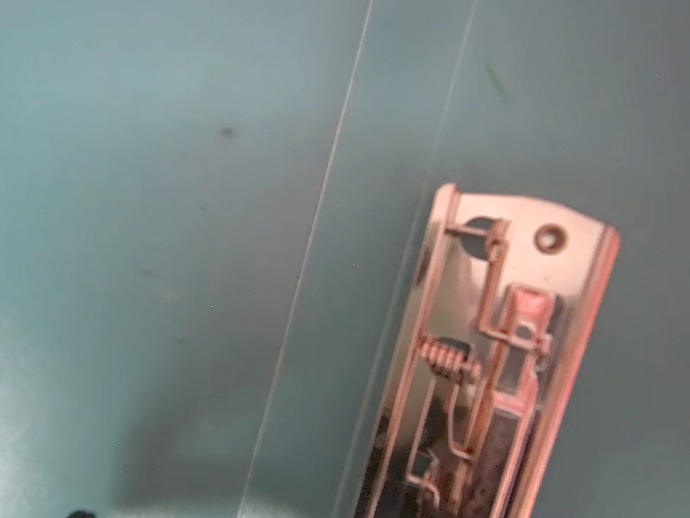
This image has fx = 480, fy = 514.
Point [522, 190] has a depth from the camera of 10.7 cm.
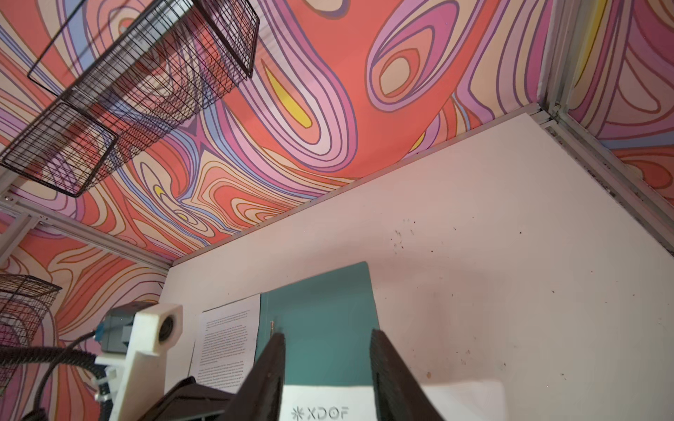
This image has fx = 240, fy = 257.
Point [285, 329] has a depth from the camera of 49.9 cm.
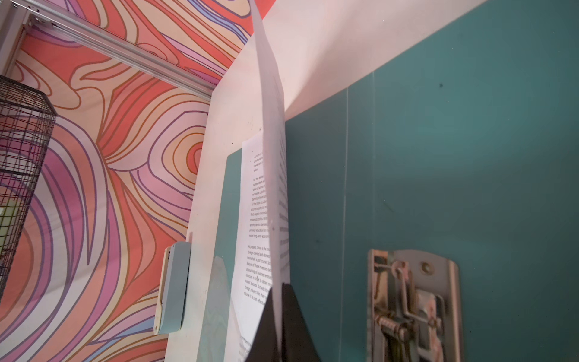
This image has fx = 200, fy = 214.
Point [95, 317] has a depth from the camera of 42.9 cm.
